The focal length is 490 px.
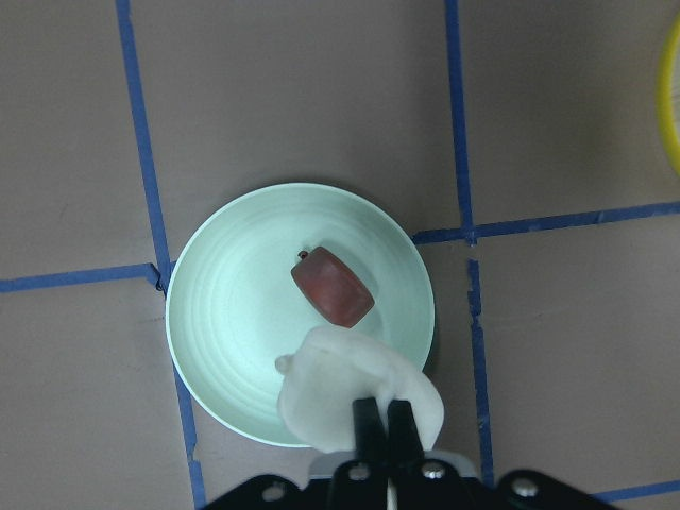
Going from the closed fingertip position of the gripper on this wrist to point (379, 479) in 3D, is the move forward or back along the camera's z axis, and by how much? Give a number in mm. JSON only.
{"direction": "back", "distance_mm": 47}

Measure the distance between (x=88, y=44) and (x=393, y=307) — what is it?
0.990 feet

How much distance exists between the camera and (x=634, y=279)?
402mm

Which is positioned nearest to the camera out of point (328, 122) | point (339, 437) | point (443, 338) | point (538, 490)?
point (538, 490)

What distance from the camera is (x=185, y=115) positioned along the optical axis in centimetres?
37.2

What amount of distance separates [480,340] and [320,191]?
0.18 metres

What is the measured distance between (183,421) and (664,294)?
1.338ft

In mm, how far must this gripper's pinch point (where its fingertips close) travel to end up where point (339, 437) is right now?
16

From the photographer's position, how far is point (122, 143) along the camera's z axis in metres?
0.37

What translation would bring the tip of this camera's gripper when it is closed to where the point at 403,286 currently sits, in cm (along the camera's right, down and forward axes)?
(3.4, -3.5, 22.2)

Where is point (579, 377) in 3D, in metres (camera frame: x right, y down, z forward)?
(0.197, 0.101, 0.410)

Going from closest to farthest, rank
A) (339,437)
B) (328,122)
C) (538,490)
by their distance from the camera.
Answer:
(538,490) → (339,437) → (328,122)

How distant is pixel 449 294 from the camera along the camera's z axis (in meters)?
0.40

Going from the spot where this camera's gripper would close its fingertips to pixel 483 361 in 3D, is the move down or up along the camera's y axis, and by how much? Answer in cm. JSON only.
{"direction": "down", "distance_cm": 2.9}

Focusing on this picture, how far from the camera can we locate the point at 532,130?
0.38 m

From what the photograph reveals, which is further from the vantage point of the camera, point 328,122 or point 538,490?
point 328,122

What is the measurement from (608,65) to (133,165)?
1.223 feet

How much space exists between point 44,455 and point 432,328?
33.0 centimetres

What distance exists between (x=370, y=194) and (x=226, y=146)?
0.12 metres

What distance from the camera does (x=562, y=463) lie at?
1.375ft

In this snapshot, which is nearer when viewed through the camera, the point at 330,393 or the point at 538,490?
the point at 538,490

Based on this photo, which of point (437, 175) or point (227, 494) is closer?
point (227, 494)

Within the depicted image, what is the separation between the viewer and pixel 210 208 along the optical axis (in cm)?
38.2

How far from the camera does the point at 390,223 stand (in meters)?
0.36

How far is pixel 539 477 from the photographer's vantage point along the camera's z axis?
108 millimetres

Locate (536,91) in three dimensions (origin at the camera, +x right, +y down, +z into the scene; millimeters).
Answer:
(149, -127, 380)

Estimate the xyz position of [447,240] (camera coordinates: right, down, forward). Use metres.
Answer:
(0.083, -0.013, 0.392)
